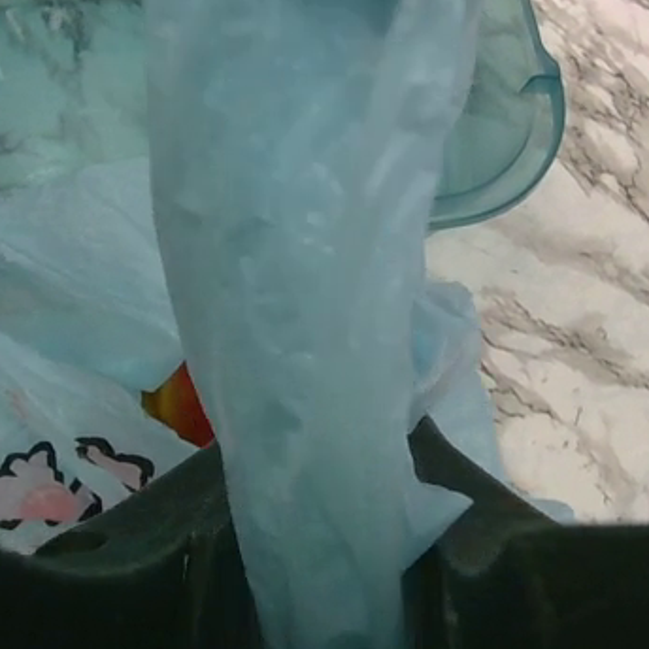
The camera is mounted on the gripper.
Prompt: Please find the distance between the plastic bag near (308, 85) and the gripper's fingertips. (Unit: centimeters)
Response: The plastic bag near (308, 85) is 8.9 cm away.

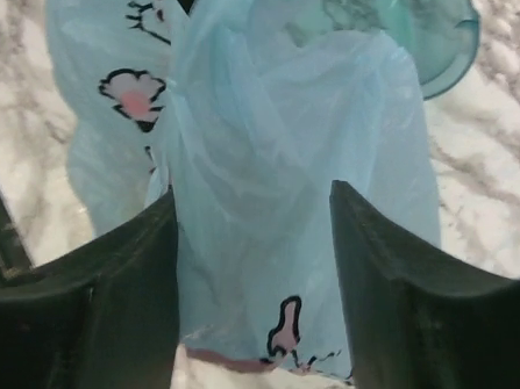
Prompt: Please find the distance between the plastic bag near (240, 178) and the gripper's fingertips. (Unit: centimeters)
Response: The plastic bag near (240, 178) is 2.6 cm away.

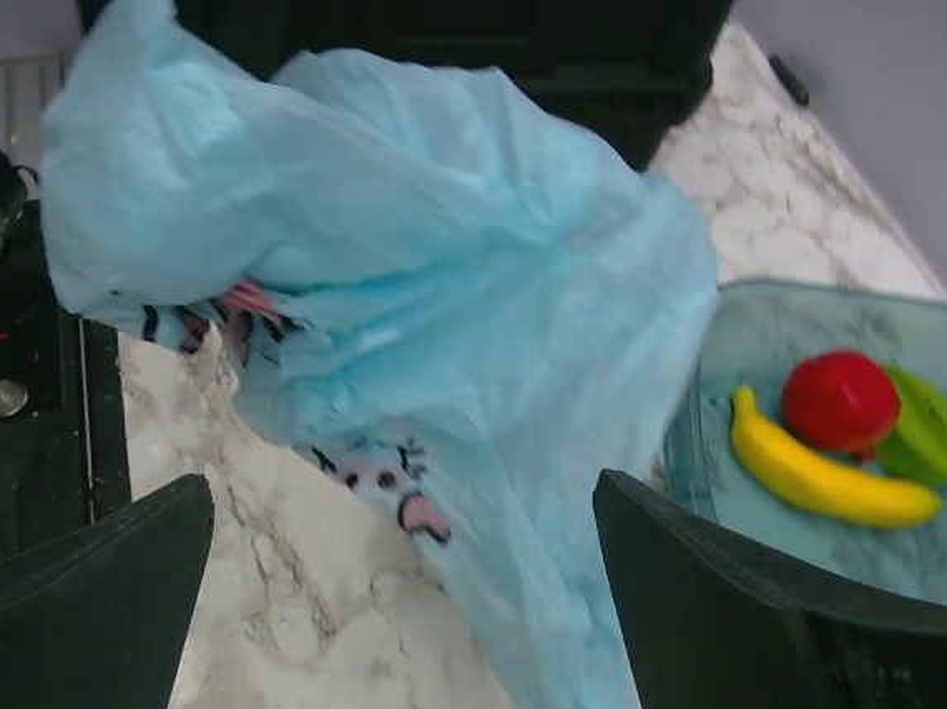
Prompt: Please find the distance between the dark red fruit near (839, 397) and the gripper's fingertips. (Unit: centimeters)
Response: The dark red fruit near (839, 397) is 42.2 cm away.

